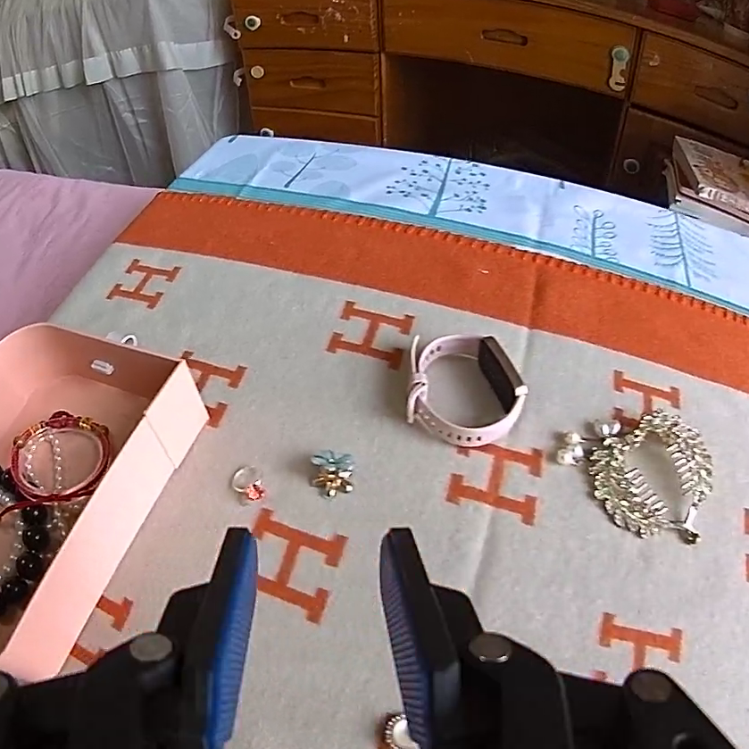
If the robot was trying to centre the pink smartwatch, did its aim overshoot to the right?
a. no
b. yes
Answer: a
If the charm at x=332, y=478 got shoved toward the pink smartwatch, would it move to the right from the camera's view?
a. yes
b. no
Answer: a
